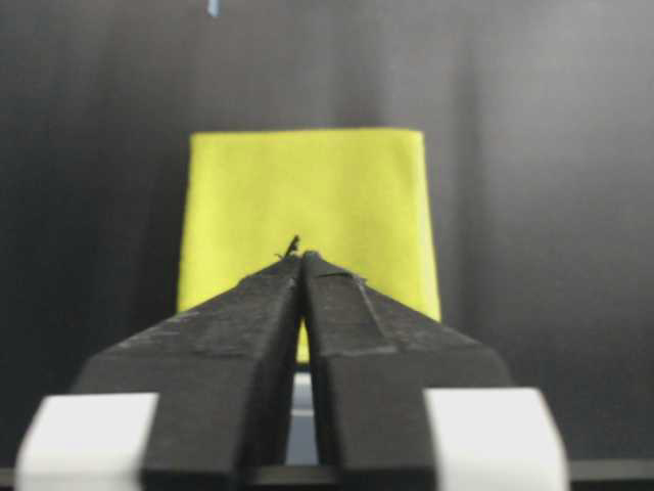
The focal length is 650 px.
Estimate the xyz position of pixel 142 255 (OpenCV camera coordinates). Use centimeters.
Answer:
(-11.4, 0.9, 42.8)

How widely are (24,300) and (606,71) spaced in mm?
428

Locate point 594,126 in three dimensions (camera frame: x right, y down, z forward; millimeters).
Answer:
(193, -80, 449)

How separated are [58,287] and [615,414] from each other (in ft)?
1.181

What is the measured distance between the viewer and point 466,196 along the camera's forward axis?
1.436 feet

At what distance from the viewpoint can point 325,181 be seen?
0.417 meters

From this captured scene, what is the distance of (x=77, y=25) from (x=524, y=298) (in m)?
0.372

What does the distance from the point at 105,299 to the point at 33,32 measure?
0.214 meters

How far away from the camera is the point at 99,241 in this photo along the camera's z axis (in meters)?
0.431

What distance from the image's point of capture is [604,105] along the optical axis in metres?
0.452

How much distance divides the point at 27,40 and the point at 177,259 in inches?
8.15

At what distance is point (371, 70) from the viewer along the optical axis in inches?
18.16

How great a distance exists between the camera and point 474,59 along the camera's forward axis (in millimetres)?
463

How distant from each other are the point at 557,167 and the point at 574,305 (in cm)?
9.5

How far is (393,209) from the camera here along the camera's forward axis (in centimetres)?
40.9

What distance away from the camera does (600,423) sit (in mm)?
394

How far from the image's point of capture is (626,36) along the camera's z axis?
466 millimetres

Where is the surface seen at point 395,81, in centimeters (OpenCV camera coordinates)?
(5.7, -11.3, 45.9)
